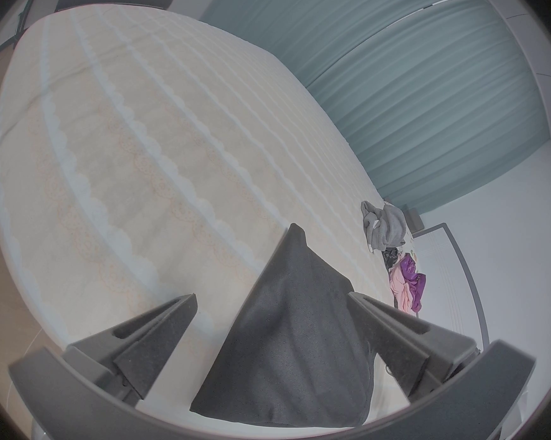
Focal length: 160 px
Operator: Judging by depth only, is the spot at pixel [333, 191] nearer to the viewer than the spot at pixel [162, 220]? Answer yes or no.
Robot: no
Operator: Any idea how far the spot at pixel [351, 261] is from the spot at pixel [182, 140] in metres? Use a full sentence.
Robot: Taking depth into account, the spot at pixel [351, 261] and the spot at pixel [182, 140] are 0.37 m apart.
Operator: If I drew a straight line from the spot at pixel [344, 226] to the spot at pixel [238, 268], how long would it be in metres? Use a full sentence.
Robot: The spot at pixel [238, 268] lies at a distance from the spot at pixel [344, 226] of about 0.30 m.
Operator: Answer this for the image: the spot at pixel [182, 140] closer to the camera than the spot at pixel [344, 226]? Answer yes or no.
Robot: yes
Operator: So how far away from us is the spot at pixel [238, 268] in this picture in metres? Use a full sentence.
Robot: The spot at pixel [238, 268] is at a depth of 0.15 m.
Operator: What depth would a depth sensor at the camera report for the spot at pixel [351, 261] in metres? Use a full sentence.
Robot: The spot at pixel [351, 261] lies at roughly 0.33 m from the camera.
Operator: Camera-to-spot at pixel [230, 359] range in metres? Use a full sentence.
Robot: The spot at pixel [230, 359] has a depth from the camera of 0.10 m.
